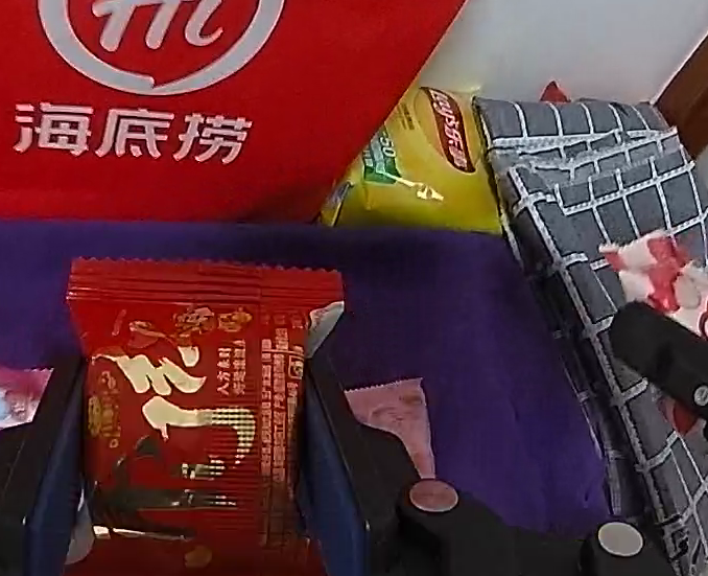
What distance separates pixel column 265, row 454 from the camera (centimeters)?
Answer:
10.1
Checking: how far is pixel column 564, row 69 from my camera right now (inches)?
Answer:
20.1
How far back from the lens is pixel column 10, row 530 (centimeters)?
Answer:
6.5
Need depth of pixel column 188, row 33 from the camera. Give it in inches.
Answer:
8.0
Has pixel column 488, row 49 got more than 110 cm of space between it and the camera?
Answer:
no
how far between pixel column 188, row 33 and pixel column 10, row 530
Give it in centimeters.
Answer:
18.3
